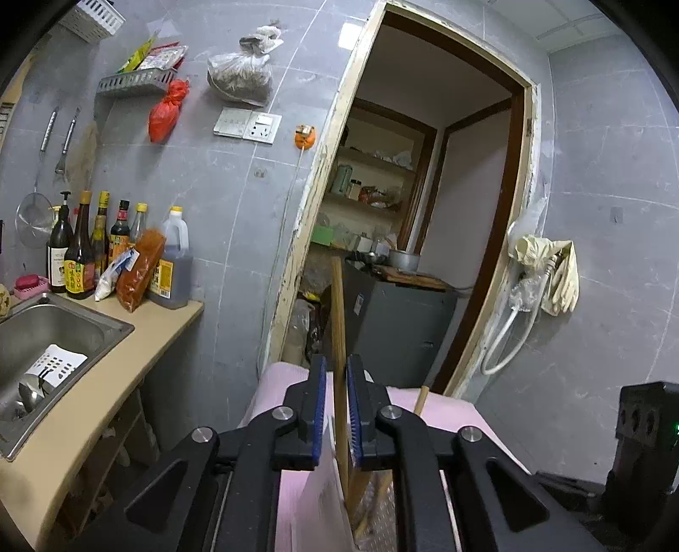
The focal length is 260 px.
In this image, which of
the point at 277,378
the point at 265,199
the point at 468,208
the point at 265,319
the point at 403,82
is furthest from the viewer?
the point at 403,82

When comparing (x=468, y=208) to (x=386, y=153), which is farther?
(x=386, y=153)

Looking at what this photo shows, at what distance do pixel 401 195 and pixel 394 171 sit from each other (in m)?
0.21

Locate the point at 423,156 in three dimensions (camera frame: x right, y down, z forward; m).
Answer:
(0.703, -1.110, 1.789)

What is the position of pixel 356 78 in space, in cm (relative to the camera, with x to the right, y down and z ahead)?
(6.1, -63.2, 56.1)

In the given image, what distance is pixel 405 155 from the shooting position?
1833 mm

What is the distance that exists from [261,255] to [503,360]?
0.89 metres

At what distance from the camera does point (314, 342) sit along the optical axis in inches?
69.35

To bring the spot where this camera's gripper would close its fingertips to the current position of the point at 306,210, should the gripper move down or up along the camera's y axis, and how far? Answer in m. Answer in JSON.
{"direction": "up", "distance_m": 0.260}

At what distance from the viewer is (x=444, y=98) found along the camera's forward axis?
4.656 ft

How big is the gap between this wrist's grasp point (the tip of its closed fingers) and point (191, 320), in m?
0.58

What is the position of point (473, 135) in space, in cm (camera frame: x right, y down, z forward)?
(89.9, -104.6, 129.3)

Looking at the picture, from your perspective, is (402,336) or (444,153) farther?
(444,153)

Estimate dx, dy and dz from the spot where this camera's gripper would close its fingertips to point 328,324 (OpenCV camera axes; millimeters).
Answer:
(-44, 146, 1511)

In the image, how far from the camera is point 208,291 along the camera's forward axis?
2.196 feet

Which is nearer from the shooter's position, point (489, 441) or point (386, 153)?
point (489, 441)

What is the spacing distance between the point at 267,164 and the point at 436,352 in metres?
1.18

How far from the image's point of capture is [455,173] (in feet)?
4.90

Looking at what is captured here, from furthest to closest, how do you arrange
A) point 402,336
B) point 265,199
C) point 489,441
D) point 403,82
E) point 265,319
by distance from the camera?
point 403,82 > point 402,336 > point 265,319 > point 265,199 > point 489,441

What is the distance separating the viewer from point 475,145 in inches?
50.16

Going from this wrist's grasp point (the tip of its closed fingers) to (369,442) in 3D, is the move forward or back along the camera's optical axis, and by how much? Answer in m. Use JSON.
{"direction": "back", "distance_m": 0.060}

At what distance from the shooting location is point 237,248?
0.65 m

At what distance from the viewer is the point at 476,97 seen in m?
1.15

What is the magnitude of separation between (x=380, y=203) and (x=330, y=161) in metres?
1.41

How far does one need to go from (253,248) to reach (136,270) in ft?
1.05

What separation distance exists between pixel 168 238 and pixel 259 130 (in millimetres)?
359

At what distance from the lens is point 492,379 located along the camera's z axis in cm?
87.4
